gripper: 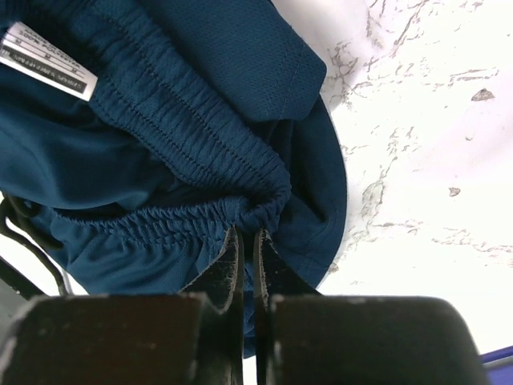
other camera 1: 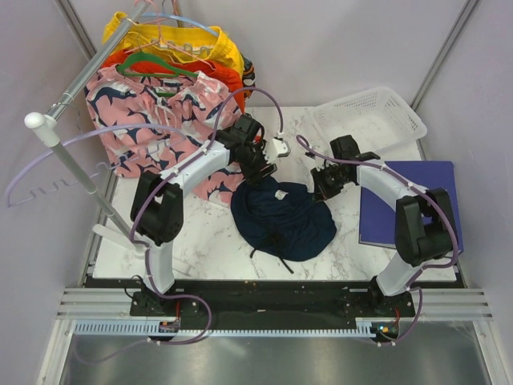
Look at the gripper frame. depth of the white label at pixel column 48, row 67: 11.5 centimetres
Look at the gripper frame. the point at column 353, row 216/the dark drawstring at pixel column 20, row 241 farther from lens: The dark drawstring at pixel column 20, row 241
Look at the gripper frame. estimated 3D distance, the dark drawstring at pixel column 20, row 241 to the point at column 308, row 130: 26.2 centimetres
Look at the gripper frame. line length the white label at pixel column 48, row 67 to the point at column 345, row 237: 16.8 centimetres
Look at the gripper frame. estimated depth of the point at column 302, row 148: 16.8 centimetres
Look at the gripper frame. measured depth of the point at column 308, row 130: 16.5 centimetres
